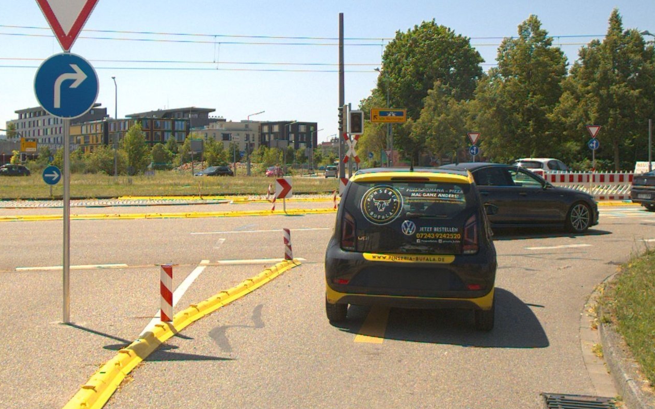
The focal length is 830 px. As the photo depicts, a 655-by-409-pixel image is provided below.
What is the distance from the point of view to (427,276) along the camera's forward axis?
752 cm

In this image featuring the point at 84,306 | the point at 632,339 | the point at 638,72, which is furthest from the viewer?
the point at 638,72

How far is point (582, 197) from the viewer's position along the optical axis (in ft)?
96.3

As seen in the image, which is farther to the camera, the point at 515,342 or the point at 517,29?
the point at 517,29

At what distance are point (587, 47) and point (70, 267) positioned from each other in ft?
192

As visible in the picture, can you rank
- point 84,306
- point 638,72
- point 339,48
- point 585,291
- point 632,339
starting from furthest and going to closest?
point 638,72 → point 339,48 → point 585,291 → point 84,306 → point 632,339

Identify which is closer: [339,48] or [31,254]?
[31,254]

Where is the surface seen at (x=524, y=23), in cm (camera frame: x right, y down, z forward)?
(1654, -1451, 7059)

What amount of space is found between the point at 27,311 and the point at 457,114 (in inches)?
2743

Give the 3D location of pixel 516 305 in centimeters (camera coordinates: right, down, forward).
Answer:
(211, 106, 947)

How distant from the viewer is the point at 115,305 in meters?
8.87

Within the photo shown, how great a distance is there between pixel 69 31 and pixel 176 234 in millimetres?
9135

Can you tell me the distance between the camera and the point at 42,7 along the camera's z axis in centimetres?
819

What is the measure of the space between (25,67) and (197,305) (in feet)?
9.07

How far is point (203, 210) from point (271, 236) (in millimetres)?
7371

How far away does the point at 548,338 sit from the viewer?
779 cm

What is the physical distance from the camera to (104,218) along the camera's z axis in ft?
66.5

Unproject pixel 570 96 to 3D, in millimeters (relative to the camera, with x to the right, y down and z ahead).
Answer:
(18562, -7930, 64523)

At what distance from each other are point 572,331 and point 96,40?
541 cm

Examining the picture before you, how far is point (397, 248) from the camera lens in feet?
24.7

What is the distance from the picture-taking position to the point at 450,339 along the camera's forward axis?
764cm

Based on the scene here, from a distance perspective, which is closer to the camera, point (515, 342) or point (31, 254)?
point (515, 342)

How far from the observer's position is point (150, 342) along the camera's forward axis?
273 inches
